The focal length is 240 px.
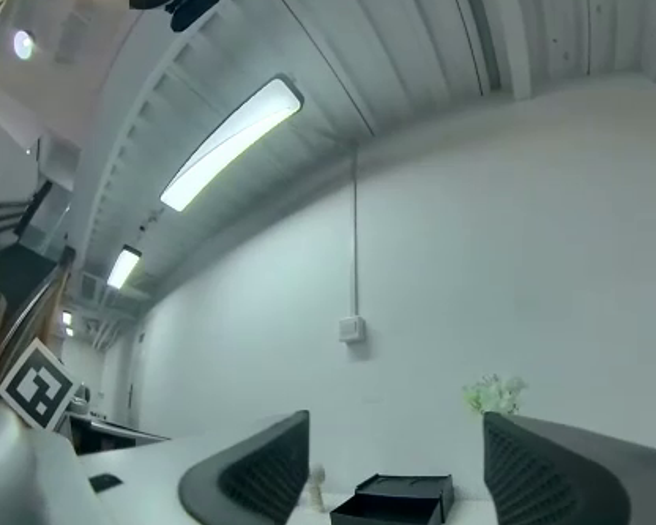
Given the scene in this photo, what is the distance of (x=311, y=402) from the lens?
2.940 feet

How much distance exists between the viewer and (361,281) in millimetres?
1021

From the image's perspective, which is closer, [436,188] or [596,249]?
[596,249]

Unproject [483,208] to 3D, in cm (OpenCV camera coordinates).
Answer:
(58.2, -23.0, 79.9)

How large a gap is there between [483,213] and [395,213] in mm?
406

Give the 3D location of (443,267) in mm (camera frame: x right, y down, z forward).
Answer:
(414, 8, 796)

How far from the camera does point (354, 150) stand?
164.8 centimetres

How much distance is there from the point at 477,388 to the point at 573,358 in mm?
351

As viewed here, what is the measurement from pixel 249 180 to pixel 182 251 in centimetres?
182.3

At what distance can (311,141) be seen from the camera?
175.9 cm

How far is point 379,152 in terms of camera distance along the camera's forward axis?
144.0 centimetres

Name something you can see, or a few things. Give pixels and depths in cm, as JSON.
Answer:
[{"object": "box", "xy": [393, 506], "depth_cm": 40.0}]

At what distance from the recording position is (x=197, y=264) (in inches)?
112.65

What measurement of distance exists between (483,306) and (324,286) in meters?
0.731

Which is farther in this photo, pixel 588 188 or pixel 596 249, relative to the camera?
pixel 588 188

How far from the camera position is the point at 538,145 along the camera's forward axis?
75.8cm

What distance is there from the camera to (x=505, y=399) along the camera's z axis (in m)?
0.318

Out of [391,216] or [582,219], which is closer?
[582,219]
